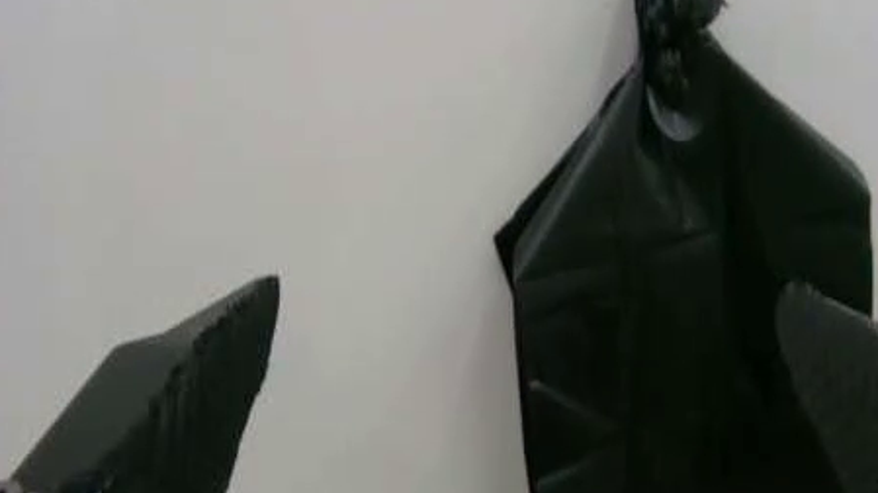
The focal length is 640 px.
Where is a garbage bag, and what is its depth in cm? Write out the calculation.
Position in the image: (675, 462)
Edge pixels: (512, 301), (871, 255)
Size in pixels = sqrt((871 - 512)**2 + (301 - 255)**2) = 362 px
True size ~ 30.2 cm
Distance from the camera = focal length * true size / size in pixels = 640 * 30.2 / 362 = 53.4 cm
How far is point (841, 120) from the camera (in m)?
0.56
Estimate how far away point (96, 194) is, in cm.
49.1
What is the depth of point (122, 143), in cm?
48.8
